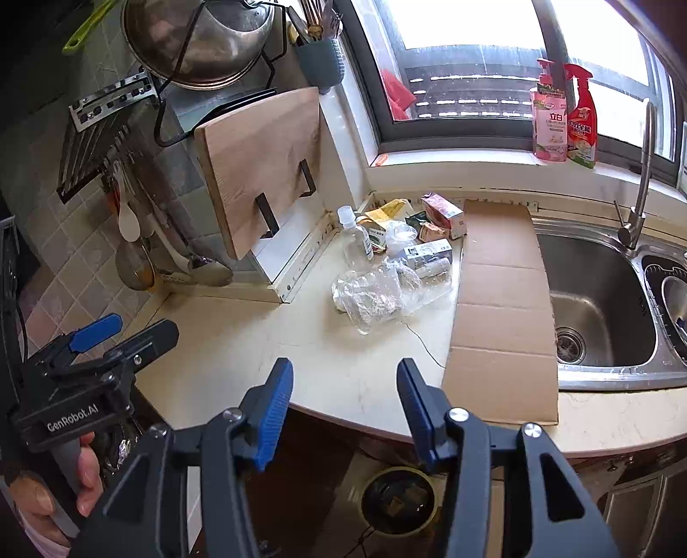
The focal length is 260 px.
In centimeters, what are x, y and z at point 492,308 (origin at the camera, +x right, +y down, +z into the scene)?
(22.6, 2.3, 35.7)

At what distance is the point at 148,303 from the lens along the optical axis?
66.5 cm

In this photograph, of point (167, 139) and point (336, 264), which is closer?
point (167, 139)

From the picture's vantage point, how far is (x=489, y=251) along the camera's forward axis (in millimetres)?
439

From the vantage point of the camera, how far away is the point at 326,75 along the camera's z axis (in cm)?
38.9

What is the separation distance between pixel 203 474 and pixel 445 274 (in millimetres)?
455

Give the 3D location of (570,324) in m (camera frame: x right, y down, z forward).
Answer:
(0.559, 0.076, 0.470)

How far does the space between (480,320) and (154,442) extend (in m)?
0.39

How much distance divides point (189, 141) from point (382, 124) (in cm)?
56.5

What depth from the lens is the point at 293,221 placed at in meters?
0.55

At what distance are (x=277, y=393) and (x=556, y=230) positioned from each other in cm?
64.8

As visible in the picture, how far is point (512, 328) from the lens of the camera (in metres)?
0.32

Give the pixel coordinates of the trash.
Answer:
(388,262)

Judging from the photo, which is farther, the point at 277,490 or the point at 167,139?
the point at 277,490

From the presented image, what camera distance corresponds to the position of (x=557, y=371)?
0.26 m

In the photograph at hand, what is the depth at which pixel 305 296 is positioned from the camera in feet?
1.67

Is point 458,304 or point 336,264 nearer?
point 458,304

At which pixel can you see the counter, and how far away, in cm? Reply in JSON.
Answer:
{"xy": [241, 338], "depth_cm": 47.9}

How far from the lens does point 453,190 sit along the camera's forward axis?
57.6 cm
